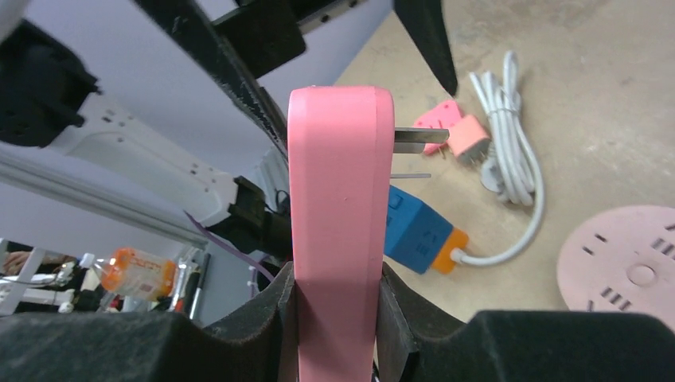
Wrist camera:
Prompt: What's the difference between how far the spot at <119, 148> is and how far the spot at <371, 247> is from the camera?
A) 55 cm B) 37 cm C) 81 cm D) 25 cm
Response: D) 25 cm

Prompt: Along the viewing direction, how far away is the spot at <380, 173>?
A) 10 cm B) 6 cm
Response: A) 10 cm

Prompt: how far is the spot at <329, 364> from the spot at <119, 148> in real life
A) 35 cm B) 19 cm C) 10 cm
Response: A) 35 cm

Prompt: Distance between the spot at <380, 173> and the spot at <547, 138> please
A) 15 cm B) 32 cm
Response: B) 32 cm

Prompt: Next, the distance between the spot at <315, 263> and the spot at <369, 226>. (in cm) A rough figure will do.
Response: 2 cm

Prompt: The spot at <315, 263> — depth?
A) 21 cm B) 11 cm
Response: B) 11 cm

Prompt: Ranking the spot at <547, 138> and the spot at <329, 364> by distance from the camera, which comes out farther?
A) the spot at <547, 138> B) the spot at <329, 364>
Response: A) the spot at <547, 138>

